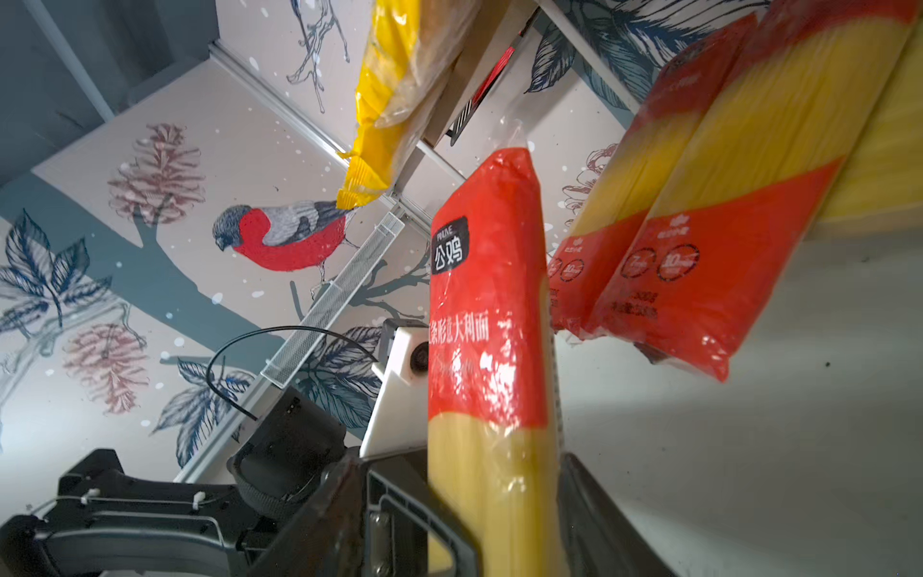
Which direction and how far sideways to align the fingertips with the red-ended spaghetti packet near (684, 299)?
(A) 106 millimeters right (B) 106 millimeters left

(A) 106 millimeters right

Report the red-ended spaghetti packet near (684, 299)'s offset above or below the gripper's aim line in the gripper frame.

14 millimeters up.

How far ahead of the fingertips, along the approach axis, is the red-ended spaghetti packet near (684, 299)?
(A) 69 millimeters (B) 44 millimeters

(A) 69 millimeters

